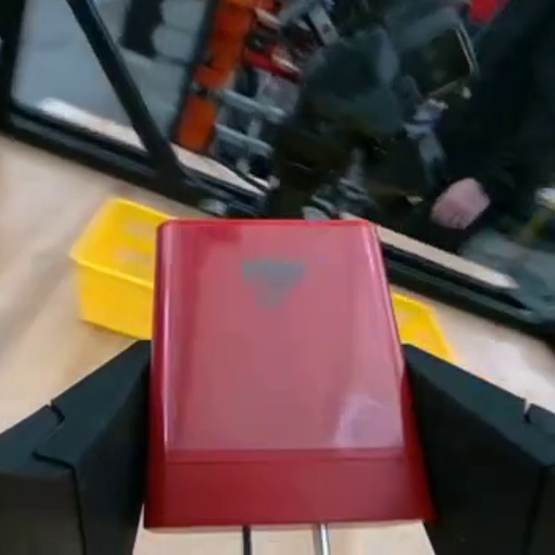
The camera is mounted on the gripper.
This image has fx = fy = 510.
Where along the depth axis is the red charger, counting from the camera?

79mm, roughly.

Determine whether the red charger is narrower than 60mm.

yes

